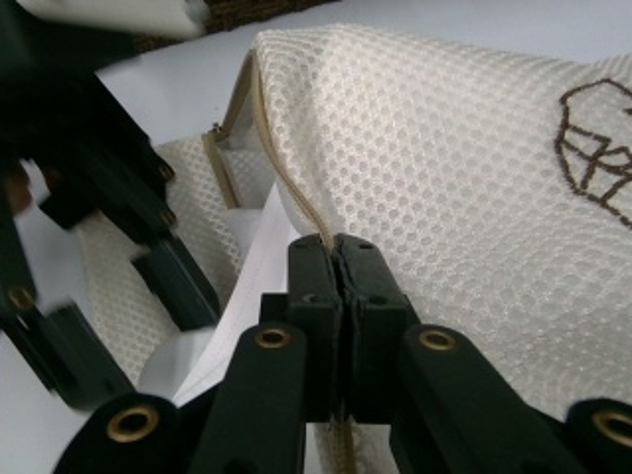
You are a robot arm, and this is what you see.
Which is closer to where the photo was taken from, the spot at x=346, y=324 or the spot at x=579, y=249?
A) the spot at x=579, y=249 B) the spot at x=346, y=324
Answer: B
If I'm looking through this camera, how far away is the spot at x=374, y=34?
A) 35 cm B) 17 cm
Answer: B
what is distance of the spot at x=89, y=137 to the camera
A) 9 cm B) 16 cm
Answer: B
Could you check if the spot at x=311, y=228 is closer to the camera than 6 cm?
A) Yes B) No
Answer: B
How far from the camera would you say the spot at x=322, y=155 is?
A) 16 cm B) 29 cm
Answer: A
Quick one: depth of the spot at x=356, y=409?
A) 14 cm B) 24 cm C) 8 cm
Answer: C
